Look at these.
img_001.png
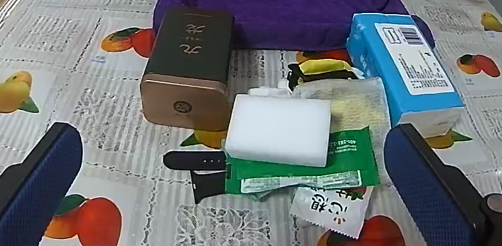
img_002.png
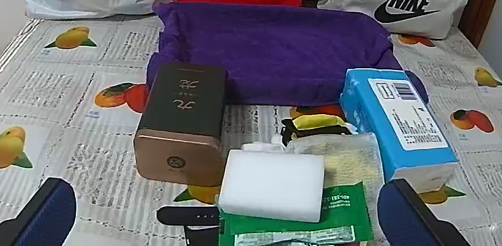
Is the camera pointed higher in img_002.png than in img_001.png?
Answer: yes
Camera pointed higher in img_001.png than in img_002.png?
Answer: no
